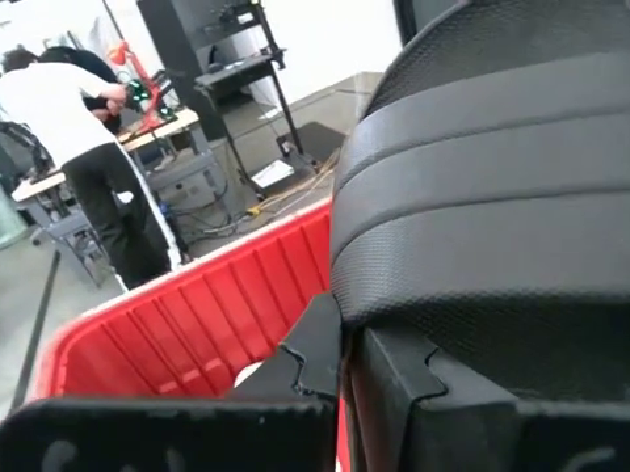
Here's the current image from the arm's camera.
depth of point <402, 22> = 503.7 cm
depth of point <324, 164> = 348.1 cm
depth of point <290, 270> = 55.5 cm
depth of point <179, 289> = 50.6 cm
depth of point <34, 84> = 232.0 cm
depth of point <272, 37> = 295.7 cm
